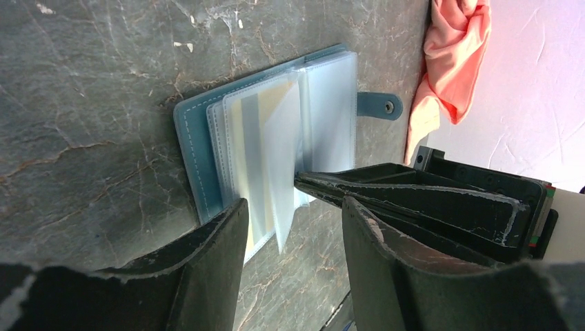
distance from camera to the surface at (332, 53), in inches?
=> 8.4
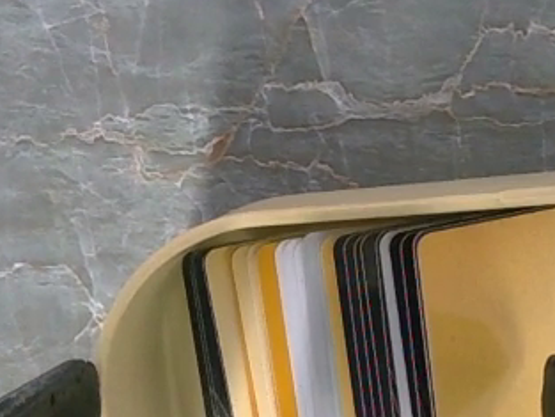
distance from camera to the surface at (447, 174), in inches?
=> 7.0
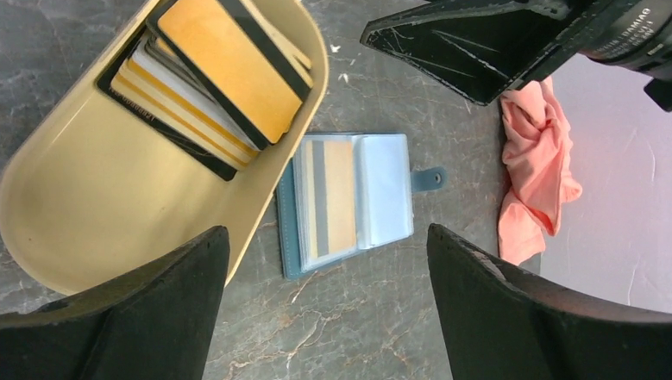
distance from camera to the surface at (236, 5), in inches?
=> 7.8
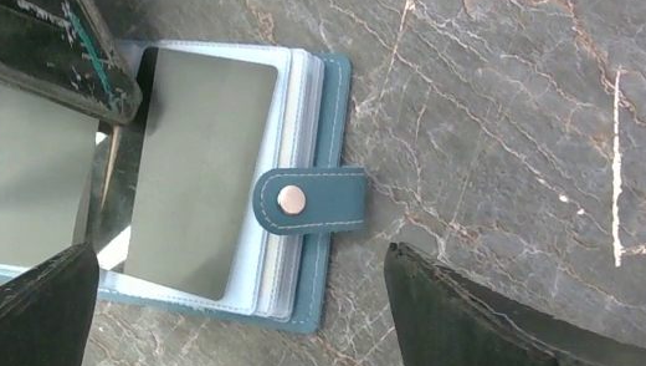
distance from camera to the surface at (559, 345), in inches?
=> 3.2
